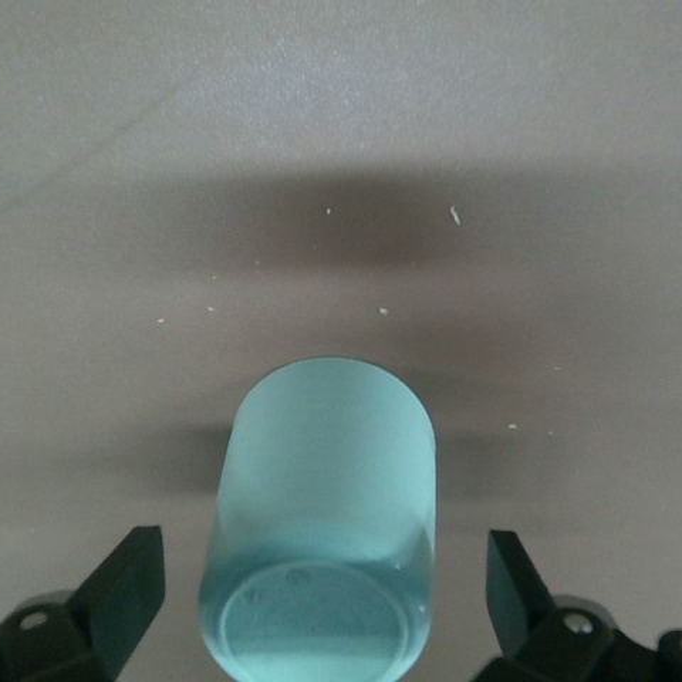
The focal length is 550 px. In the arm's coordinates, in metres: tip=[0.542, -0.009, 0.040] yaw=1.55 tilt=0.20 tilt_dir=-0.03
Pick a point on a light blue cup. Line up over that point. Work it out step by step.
Light blue cup: at (317, 588)
Where the gripper would land: (331, 543)
Offset right in the image ≈ -0.001 m
Offset up in the image ≈ 0.017 m (measured in the arm's xy plane; from this camera angle, the point appears below the landing spot)
Image right, in the arm's axes = (cos(yaw), sin(yaw)) = (cos(1.55), sin(1.55)) = (0.021, 1.000)
Image up, in the arm's axes = (-sin(yaw), cos(yaw)) = (-1.000, 0.021)
Move = offset right · image right + offset up · image up = -0.001 · (0.021, 1.000) + 0.017 · (-1.000, 0.021) = (-0.017, -0.001) m
Target = tip + move = (0.542, -0.009) + (-0.017, -0.001) = (0.525, -0.010) m
Distance to move = √((-0.017)² + (-0.001)²) = 0.017 m
Lined up to begin with (within 0.02 m)? 0.017 < 0.02, so yes
